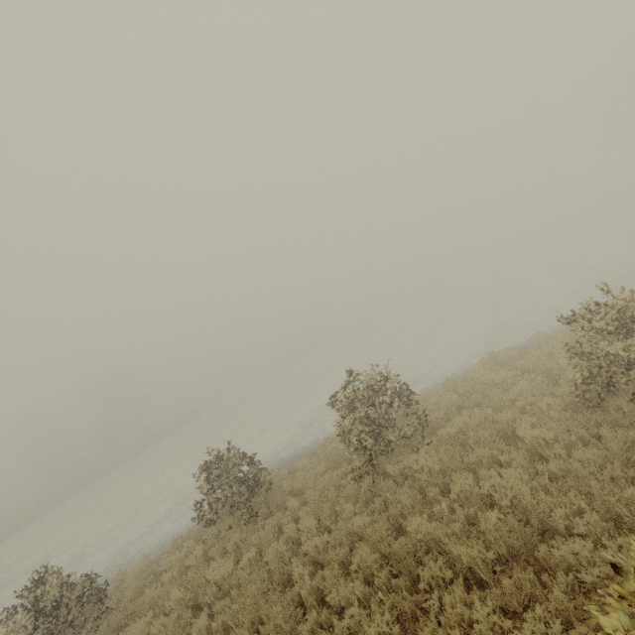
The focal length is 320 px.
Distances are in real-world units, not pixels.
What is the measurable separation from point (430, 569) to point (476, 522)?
1533mm

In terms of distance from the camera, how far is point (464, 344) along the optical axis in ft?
58.9

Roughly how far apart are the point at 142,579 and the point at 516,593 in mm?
10556

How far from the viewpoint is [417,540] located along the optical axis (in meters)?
6.09

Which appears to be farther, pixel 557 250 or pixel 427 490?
pixel 557 250

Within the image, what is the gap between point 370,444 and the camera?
8242 mm

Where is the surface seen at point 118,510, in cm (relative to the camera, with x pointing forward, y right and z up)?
(2116, -1326, -1286)

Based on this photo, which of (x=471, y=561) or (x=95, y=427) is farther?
(x=95, y=427)

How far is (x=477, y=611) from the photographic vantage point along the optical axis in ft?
14.4

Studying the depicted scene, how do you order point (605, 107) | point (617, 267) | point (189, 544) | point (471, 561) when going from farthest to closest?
1. point (605, 107)
2. point (617, 267)
3. point (189, 544)
4. point (471, 561)

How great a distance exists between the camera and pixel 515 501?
5.68m

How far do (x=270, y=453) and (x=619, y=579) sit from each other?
14.5 metres

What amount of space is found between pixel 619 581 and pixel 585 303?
209 inches

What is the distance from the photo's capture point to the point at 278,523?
902 centimetres

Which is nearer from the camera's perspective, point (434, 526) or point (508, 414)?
point (434, 526)

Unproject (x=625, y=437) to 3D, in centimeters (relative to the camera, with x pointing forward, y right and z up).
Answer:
(595, 577, -224)

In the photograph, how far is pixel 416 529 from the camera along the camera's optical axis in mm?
6211

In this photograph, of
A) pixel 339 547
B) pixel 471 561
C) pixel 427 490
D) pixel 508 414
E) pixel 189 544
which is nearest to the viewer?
pixel 471 561

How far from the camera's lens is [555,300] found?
57.3 feet

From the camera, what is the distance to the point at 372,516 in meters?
7.43
